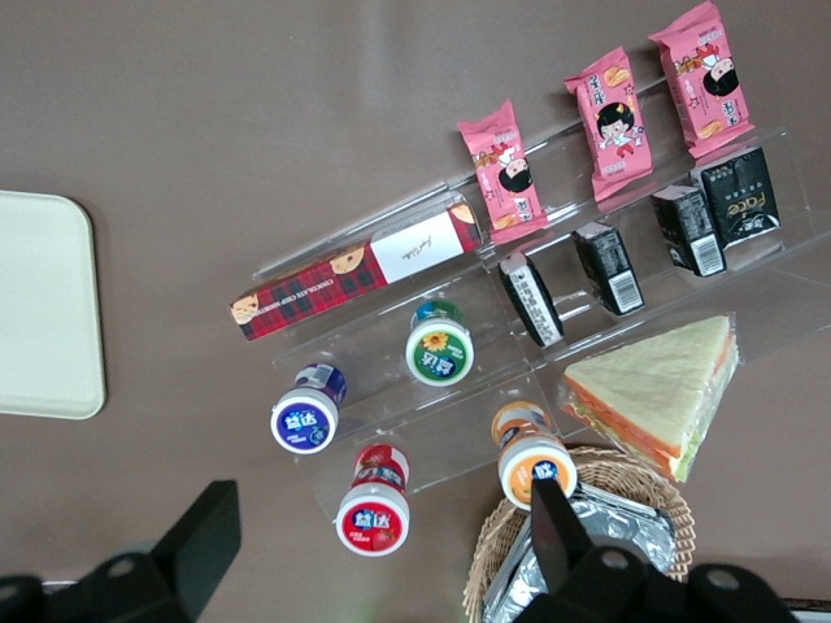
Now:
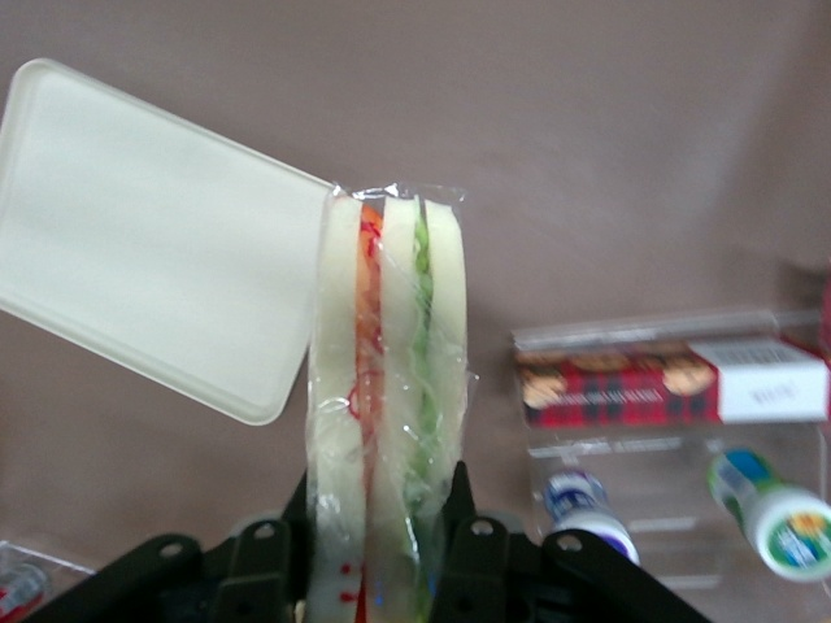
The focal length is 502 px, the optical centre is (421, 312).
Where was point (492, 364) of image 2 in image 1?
hidden
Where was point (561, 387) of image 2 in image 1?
[255, 300]
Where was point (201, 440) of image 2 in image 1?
[54, 446]
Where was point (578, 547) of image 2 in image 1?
on the gripper
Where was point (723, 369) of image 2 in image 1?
[374, 242]
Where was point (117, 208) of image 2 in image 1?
out of view
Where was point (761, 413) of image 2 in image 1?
[415, 267]
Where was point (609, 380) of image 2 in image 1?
[290, 282]
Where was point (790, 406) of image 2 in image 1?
[433, 254]
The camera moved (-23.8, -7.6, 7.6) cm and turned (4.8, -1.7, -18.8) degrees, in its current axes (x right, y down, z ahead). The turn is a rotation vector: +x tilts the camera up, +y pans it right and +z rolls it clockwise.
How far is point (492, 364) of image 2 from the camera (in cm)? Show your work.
Same point in image 1: hidden, so can't triangulate
Depth ~ 50.0 cm
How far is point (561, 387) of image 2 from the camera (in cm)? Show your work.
Same point in image 1: (255, 300)
Lens distortion: small
Without the rotation = (255, 300) rotated by (-4.8, 1.7, 18.8) degrees = (277, 291)
Shift in x = 277 - 561 = -284 px
Pixels from centre = 277 - 421 = -144 px
Depth = (focal length * move right - pixels from centre * move ahead) / shift = (502 * (-23.8) - (-144) * 7.6) / (-284) = (-11947.6 - (-1094.4)) / (-284) = -10853.2 / (-284) = 38.2 cm
